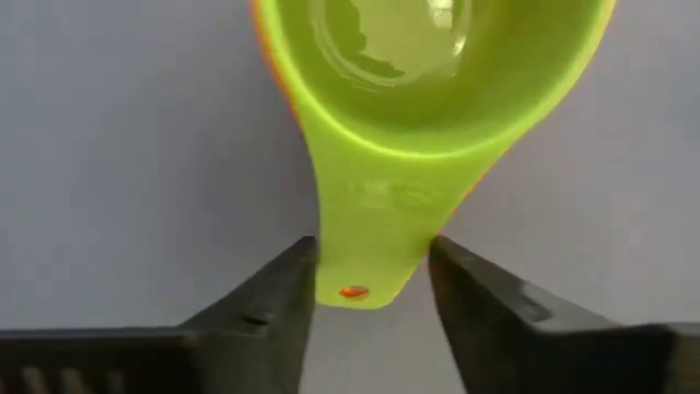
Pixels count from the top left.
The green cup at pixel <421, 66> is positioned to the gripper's right.
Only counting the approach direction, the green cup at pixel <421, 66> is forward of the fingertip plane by 0.012 meters.
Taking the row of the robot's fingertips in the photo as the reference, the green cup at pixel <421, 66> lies above it.
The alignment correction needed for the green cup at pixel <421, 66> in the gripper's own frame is 0.010 meters to the right and 0.055 meters up.
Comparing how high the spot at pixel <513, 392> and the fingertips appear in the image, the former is lower.
